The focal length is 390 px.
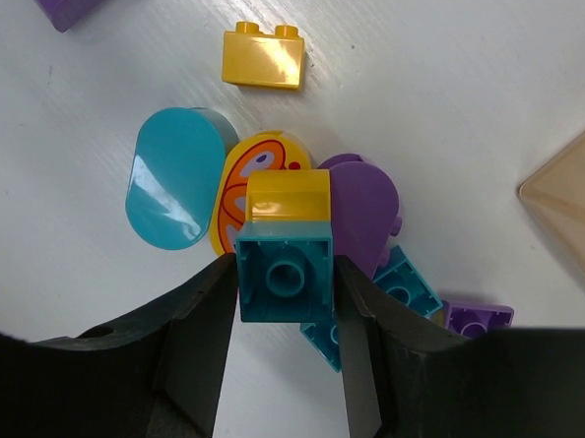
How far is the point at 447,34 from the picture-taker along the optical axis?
0.172 m

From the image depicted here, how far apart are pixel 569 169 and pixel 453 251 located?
0.067 m

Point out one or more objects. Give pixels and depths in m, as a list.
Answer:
- teal brick (285, 267): 0.136 m

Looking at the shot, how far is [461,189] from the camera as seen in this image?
0.625ft

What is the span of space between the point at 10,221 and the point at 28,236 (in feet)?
0.039

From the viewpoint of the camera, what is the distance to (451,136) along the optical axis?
0.603 feet

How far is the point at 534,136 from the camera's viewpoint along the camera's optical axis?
181 mm

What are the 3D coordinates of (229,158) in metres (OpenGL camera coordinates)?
(-0.026, 0.025, -0.162)

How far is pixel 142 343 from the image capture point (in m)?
0.065

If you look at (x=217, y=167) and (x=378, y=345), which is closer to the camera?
(x=378, y=345)

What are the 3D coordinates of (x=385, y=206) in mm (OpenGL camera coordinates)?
(40, 5, -164)

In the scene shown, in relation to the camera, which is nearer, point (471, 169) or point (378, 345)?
point (378, 345)

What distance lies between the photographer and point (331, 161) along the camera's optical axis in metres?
0.187

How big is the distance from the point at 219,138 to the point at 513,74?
13.8cm

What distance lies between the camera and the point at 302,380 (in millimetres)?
226

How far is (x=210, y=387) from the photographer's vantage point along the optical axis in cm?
10.8

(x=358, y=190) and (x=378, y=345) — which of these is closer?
(x=378, y=345)

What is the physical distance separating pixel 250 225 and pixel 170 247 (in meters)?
0.054
